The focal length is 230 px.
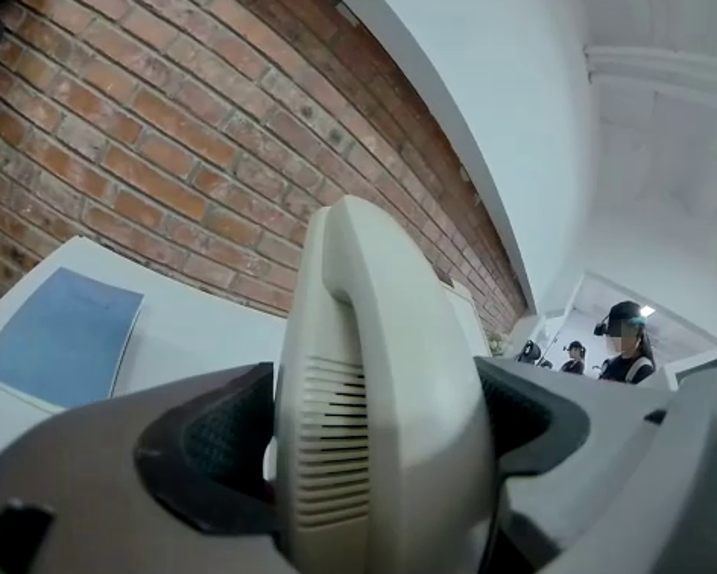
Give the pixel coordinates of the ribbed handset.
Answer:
(369, 457)

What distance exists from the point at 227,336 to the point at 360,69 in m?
0.661

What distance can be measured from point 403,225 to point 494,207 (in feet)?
1.298

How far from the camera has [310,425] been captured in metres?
0.087

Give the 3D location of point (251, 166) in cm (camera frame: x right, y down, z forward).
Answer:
(-22.3, -24.1, 40.6)

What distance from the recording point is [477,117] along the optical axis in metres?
0.442

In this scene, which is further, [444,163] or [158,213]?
[444,163]

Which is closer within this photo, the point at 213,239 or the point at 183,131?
the point at 183,131

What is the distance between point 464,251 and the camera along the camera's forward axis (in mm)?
934

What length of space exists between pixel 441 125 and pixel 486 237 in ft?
2.137

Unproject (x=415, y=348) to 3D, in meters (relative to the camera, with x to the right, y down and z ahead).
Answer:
(0.020, 0.022, 0.080)

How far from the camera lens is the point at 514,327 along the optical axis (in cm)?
211.5

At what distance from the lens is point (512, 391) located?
0.073m

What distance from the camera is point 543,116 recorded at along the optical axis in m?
0.578

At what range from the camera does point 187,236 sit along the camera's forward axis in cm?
41.0

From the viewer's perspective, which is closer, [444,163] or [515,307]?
[444,163]

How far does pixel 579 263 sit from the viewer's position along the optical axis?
1844 mm

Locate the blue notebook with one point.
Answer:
[66, 336]

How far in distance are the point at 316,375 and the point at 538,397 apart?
8.4 centimetres
